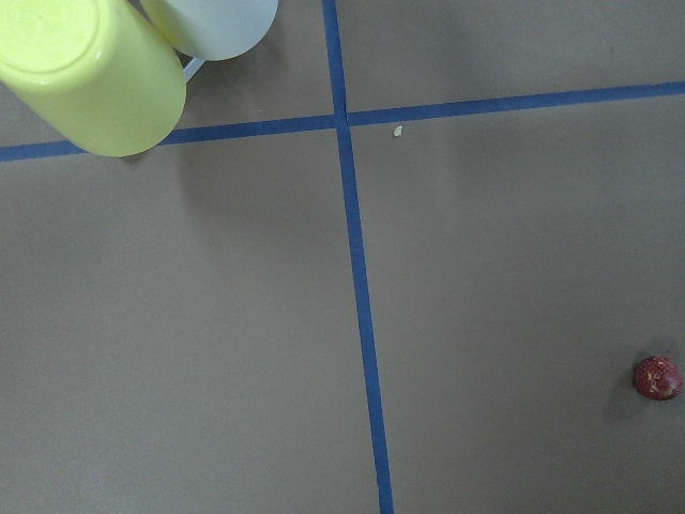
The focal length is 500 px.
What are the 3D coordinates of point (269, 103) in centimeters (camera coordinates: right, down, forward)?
(-5.2, -11.0, 35.0)

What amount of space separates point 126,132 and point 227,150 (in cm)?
11.0

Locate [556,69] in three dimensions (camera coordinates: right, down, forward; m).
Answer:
(0.155, -0.139, 0.362)

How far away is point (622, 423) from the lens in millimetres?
365

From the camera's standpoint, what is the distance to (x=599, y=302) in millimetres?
364

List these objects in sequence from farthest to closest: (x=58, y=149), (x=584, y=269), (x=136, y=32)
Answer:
(x=584, y=269) → (x=58, y=149) → (x=136, y=32)

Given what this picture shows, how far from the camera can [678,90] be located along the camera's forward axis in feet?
1.206

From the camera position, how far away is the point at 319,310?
13.87 inches

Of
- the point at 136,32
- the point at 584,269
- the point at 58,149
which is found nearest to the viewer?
the point at 136,32

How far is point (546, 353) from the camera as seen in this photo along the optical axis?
1.187 ft

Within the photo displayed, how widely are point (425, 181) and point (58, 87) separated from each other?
23.6cm

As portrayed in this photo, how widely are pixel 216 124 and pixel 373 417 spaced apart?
23.4 centimetres

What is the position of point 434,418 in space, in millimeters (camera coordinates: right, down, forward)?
(65, 113, 357)

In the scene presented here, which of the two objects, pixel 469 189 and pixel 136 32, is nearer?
pixel 136 32

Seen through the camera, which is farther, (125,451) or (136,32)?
(125,451)

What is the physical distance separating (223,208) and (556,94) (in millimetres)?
254

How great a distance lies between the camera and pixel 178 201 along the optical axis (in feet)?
1.136

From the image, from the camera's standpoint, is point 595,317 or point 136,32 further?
point 595,317

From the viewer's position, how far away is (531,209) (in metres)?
0.361

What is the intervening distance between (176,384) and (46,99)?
0.695ft

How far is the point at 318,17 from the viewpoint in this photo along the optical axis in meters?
0.352

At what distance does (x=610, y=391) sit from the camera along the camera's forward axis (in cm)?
36.5

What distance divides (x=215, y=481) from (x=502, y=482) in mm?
205
